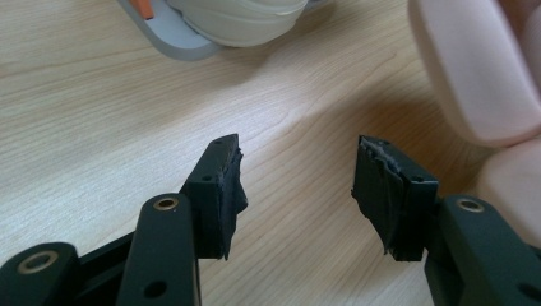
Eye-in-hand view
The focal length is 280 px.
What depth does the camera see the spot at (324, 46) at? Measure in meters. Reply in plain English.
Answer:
Looking through the camera, the spot at (324, 46) is about 0.246 meters away.
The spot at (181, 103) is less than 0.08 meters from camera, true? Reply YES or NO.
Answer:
NO.
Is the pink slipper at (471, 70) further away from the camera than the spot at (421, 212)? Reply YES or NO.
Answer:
YES.
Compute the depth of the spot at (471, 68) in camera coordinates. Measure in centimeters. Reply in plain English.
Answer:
Relative to the camera, the spot at (471, 68) sits at a depth of 12.3 centimeters.
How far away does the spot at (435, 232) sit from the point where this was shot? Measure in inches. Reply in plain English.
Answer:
The camera sees the spot at (435, 232) at a depth of 2.8 inches.
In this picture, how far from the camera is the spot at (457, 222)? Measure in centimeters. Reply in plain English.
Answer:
Along the camera's viewing axis, the spot at (457, 222) is 6.2 centimeters out.
